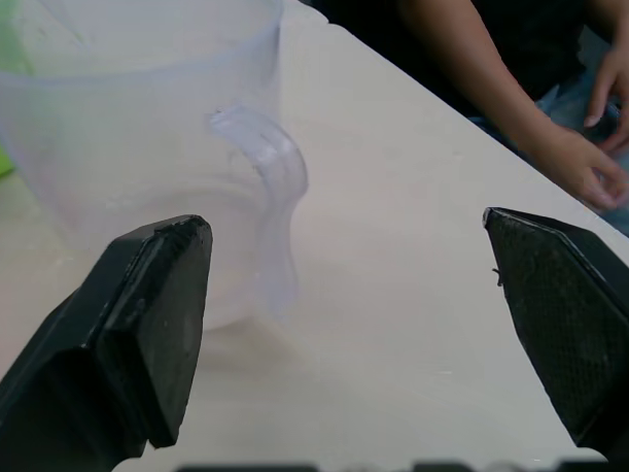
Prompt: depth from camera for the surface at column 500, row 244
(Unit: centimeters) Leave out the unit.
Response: 9.4

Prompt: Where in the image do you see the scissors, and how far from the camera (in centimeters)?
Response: scissors not found

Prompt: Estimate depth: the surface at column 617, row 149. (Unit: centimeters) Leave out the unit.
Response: 58.4

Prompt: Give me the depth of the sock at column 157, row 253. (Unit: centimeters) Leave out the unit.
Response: not in view

